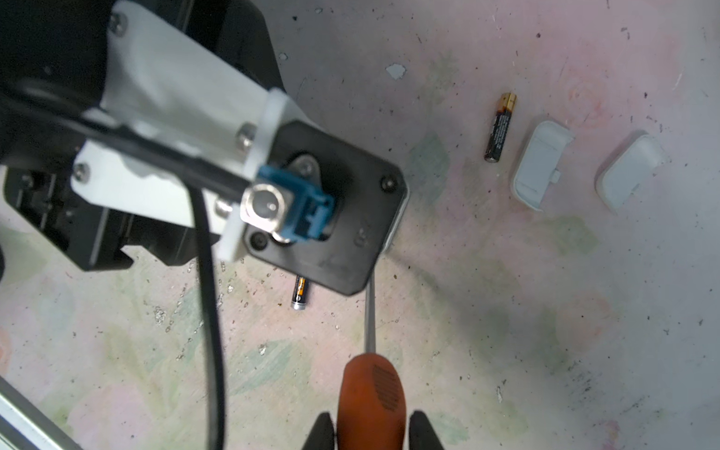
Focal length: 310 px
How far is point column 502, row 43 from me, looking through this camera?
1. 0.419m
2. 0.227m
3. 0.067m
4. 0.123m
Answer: 2.
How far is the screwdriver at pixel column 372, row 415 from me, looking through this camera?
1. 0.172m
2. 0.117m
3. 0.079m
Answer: 3.
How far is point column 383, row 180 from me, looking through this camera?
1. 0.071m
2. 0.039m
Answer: 1.
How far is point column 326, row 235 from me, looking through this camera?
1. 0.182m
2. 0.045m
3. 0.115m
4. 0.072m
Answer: 4.
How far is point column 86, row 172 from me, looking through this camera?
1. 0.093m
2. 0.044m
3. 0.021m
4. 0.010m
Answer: 1.
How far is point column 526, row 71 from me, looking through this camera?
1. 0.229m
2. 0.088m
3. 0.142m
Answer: 1.
